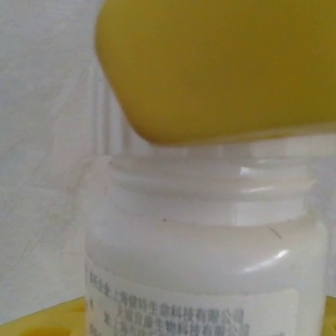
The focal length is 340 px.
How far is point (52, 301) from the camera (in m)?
0.276
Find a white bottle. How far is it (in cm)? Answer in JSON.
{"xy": [207, 265], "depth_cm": 4.8}
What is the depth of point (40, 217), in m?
0.306
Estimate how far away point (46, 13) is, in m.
0.426
